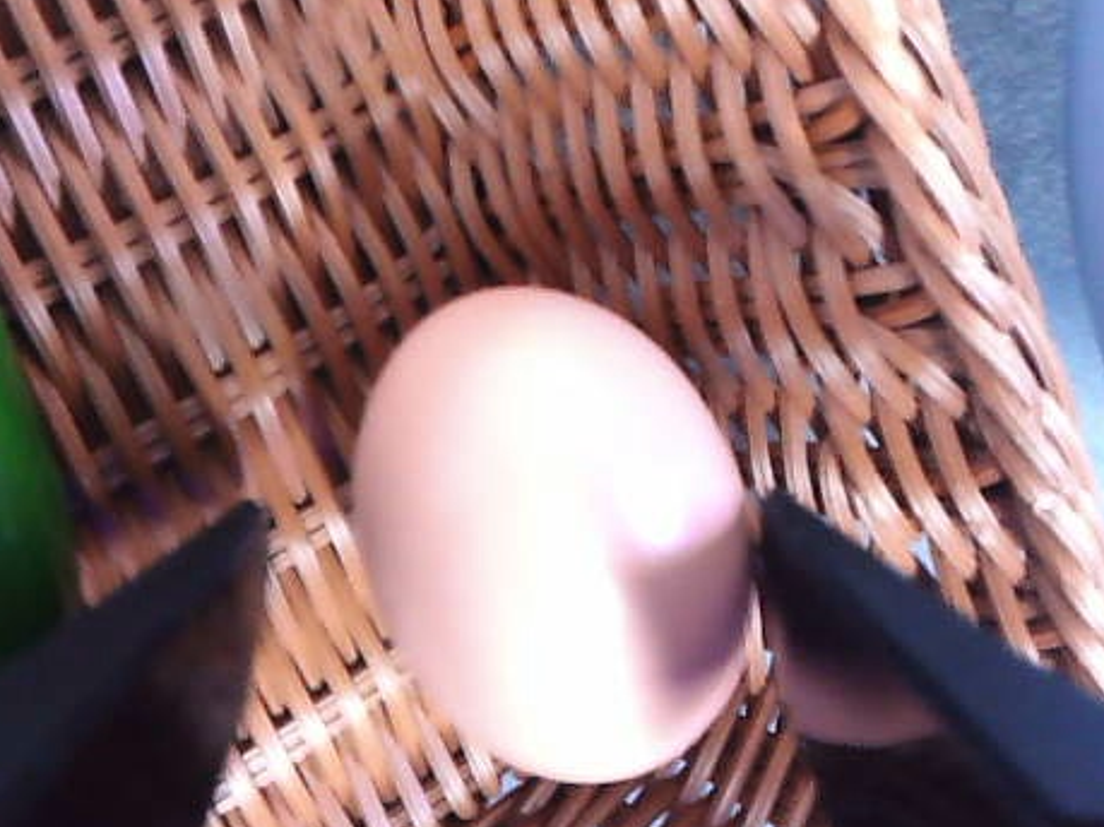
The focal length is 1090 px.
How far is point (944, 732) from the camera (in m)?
0.081
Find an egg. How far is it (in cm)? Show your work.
Location: (547, 527)
Opposite edges: (467, 295), (646, 773)
Size in pixels = sqrt((646 - 467)**2 + (773 - 295)**2) = 510 px
Real size ~ 5.6 cm
Depth = focal length * real size / size in pixels = 1090 * 5.6 / 510 = 12.0 cm
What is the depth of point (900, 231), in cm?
11.4
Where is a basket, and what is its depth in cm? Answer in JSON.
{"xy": [691, 46], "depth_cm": 11.7}
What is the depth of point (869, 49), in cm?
10.6
